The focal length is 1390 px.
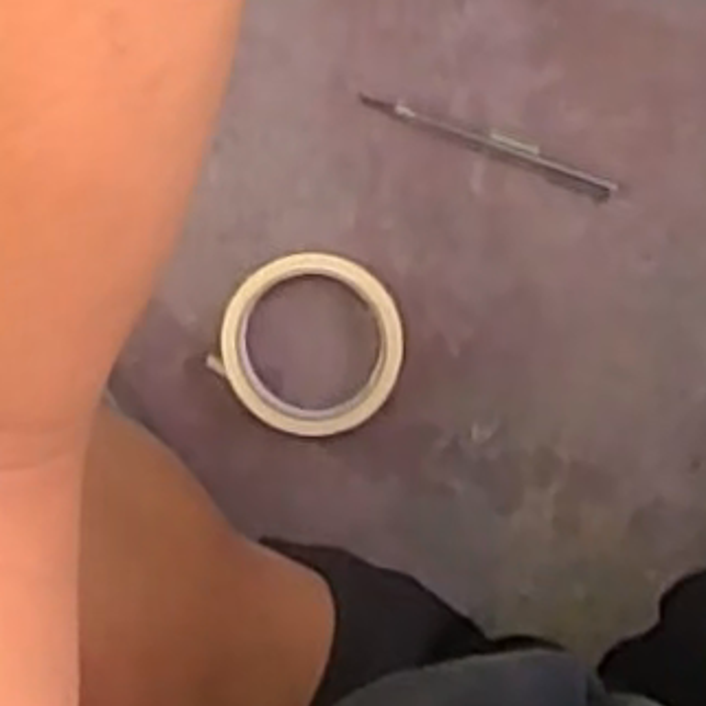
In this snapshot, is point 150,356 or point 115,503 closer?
point 115,503

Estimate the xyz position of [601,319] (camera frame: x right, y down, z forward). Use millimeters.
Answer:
(135, -19, 761)

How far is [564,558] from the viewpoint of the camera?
30.65 inches

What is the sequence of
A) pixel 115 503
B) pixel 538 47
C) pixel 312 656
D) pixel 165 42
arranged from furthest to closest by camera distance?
pixel 538 47 > pixel 312 656 > pixel 115 503 > pixel 165 42

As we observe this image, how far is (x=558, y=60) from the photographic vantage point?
0.738 metres

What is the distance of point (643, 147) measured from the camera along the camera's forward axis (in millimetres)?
743

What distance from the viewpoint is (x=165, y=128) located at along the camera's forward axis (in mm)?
237

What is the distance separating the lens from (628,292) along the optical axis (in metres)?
0.758

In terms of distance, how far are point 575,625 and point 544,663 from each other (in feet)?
1.096

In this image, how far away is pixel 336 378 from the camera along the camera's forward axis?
76.4cm

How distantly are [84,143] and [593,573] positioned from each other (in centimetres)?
60.5

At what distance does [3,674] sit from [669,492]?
57.1 centimetres

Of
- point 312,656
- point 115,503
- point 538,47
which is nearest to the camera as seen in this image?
point 115,503

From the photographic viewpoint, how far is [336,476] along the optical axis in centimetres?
77.3

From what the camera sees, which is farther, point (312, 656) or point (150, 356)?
point (150, 356)

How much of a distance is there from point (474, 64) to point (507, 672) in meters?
0.395

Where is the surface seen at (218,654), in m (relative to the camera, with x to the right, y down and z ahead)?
(-0.043, 0.095, 0.451)

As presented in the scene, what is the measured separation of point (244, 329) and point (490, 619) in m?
0.213

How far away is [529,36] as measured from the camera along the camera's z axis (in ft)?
2.418

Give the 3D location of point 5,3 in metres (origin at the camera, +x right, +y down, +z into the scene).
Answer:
(-0.051, -0.051, 0.197)

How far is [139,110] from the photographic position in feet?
0.742

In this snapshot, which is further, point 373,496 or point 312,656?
point 373,496

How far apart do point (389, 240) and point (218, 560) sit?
1.073 ft
